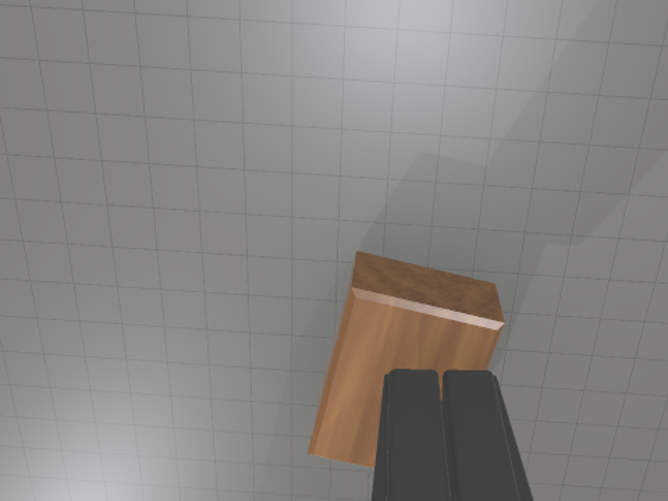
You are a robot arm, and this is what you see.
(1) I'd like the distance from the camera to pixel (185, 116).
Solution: 0.150 metres
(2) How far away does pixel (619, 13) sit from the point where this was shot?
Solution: 0.132 metres
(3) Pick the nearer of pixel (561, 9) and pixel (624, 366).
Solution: pixel (561, 9)
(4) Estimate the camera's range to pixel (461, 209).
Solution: 0.153 metres
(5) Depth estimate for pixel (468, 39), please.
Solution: 0.137 metres
